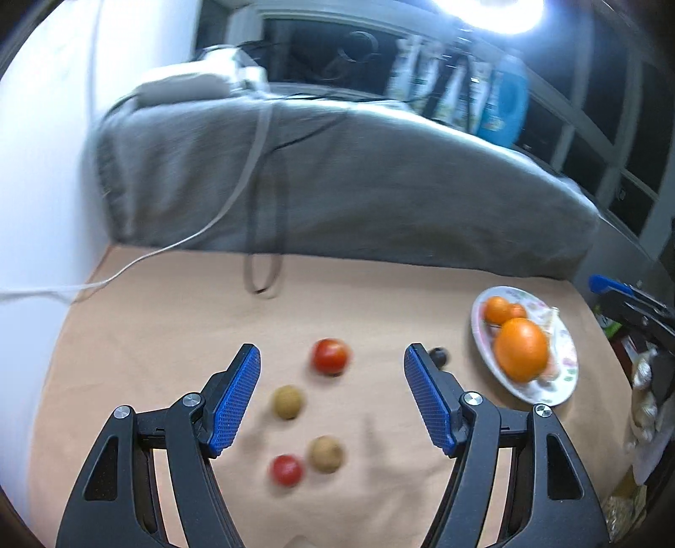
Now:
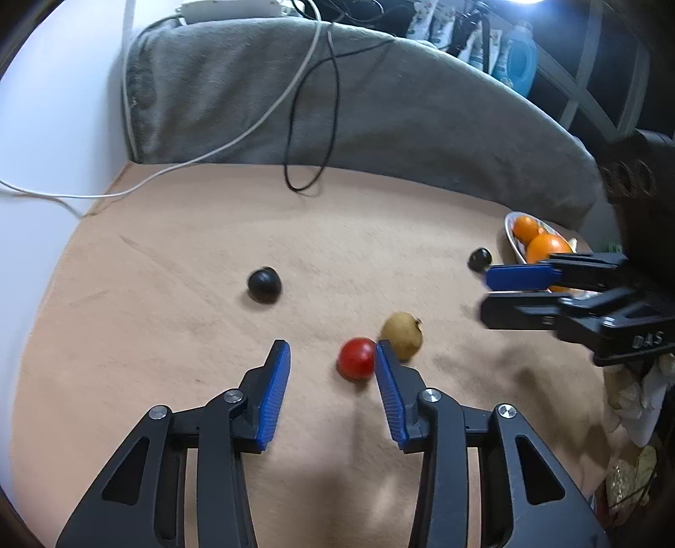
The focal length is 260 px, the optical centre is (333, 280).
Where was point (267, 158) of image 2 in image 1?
[235, 246]
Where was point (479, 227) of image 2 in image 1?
[447, 313]
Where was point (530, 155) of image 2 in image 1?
[514, 217]
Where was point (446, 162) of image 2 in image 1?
[418, 239]
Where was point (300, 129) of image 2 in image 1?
[261, 219]
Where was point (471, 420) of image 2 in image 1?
on the gripper
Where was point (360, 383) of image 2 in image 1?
[288, 487]
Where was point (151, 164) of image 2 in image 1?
[132, 246]
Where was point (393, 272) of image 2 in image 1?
[337, 382]
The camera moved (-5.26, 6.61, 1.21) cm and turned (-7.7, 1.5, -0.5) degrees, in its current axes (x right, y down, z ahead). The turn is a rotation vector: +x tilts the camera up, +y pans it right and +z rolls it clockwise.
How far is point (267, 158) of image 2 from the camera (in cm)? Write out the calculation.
Same point in image 1: (235, 246)
Lens distortion: too large to triangulate
Depth by eye ≈ 28.9 cm
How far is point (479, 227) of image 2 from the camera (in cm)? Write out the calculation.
Same point in image 1: (447, 313)
Lens distortion: too large to triangulate
Depth by eye ≈ 29.1 cm
